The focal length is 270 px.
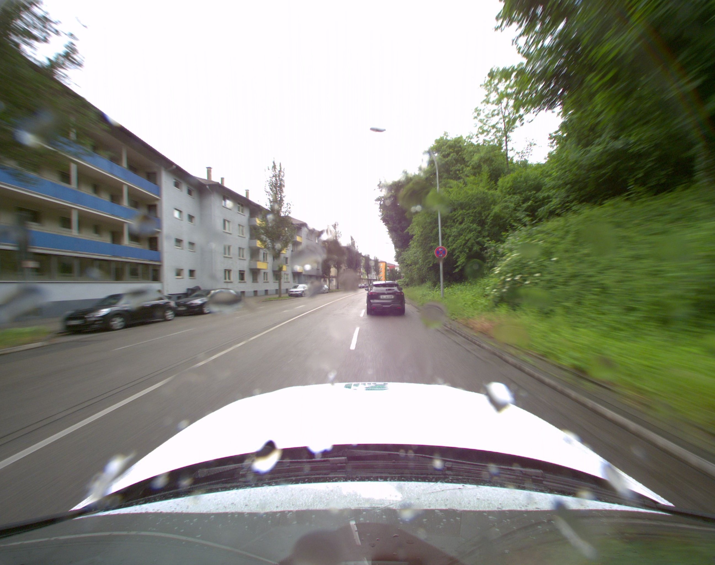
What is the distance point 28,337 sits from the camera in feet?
26.4

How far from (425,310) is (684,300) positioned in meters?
9.51

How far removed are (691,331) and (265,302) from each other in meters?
25.3

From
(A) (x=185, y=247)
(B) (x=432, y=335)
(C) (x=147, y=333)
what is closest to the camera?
(B) (x=432, y=335)

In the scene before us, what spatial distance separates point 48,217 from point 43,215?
0.61 feet

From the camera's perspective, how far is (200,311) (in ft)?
49.8

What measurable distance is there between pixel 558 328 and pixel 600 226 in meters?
4.53

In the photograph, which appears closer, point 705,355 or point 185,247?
point 705,355

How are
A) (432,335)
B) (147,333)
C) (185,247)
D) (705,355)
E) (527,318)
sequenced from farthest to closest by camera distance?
(185,247) → (147,333) → (432,335) → (527,318) → (705,355)

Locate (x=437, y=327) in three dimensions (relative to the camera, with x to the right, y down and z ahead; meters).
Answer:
(2.53, 1.56, 9.00)

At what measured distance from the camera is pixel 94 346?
732cm

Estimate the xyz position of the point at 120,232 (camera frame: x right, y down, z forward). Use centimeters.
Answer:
(-1761, -345, 1949)

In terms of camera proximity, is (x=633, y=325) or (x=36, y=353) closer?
(x=633, y=325)

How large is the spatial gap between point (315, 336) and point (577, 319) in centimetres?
629

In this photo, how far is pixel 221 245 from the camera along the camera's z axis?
28427 mm

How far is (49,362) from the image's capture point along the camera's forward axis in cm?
575

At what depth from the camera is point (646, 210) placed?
7631mm

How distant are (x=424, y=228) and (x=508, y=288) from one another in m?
10.8

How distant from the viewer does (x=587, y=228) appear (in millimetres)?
9048

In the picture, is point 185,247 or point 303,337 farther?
point 185,247

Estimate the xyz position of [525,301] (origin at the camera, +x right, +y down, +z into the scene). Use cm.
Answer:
(486, 61, 798)

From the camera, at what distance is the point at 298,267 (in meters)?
48.8

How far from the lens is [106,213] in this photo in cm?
1831
